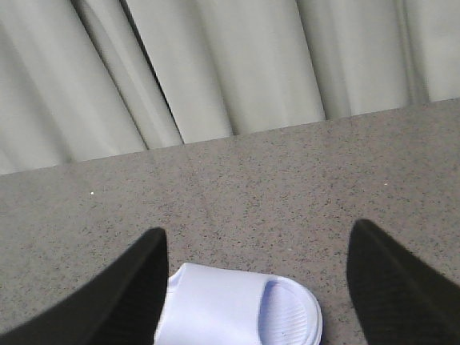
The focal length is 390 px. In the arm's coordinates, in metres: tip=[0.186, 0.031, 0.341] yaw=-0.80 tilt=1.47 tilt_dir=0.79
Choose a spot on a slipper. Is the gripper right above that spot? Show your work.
Slipper: pixel (214, 306)
Going straight down, the gripper lands: below the image
Error right in the image ≈ -0.082 m
Error up in the image ≈ 0.141 m
Image right, in the arm's axes = (cos(yaw), sin(yaw)) = (cos(-0.80), sin(-0.80)) = (0.697, -0.717)
Image up, in the arm's axes = (-sin(yaw), cos(yaw)) = (0.717, 0.697)
Move = error right × image right + error up × image up = -0.082 × (0.697, -0.717) + 0.141 × (0.717, 0.697) = (0.044, 0.157) m
Goal = tip + move = (0.186, 0.031) + (0.044, 0.157) = (0.230, 0.188) m
Distance to move = √(0.044² + 0.157²) = 0.163 m
Lined up (within 0.02 m)? 0.163 ≥ 0.02, so no
